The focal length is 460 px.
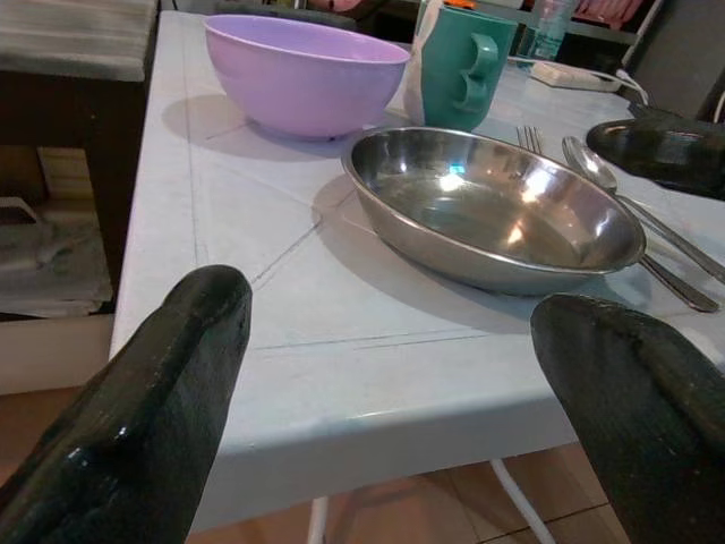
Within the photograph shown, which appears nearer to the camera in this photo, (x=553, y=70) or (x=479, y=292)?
(x=479, y=292)

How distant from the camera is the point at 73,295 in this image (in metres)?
0.807

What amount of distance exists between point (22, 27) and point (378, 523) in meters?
0.865

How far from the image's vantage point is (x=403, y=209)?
0.859ft

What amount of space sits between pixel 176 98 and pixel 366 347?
29.1 cm

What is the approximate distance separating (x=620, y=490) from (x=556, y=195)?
9.27 inches

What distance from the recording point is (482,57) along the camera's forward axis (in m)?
0.325

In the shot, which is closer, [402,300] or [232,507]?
[232,507]

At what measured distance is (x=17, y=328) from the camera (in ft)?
2.639

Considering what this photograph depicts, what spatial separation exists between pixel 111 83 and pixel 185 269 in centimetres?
33.6

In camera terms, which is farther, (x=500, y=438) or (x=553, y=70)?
(x=553, y=70)

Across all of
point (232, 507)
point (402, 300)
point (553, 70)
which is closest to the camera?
point (232, 507)

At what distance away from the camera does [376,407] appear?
14.9 cm

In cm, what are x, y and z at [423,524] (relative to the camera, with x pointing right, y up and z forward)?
(10.3, -46.1, 83.6)

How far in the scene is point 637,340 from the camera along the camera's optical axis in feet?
0.234

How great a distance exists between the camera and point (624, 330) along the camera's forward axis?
0.075 m

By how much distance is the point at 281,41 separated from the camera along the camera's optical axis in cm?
37.1

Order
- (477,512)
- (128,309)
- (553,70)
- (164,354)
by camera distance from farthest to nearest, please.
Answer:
1. (477,512)
2. (553,70)
3. (128,309)
4. (164,354)

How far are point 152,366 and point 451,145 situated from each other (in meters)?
0.268

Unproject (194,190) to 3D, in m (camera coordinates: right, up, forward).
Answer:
(-0.092, 0.043, 0.245)

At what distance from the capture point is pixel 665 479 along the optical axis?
6.4cm

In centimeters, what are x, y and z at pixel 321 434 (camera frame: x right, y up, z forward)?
(-1.4, -5.0, 14.0)

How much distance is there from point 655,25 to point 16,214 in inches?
53.80
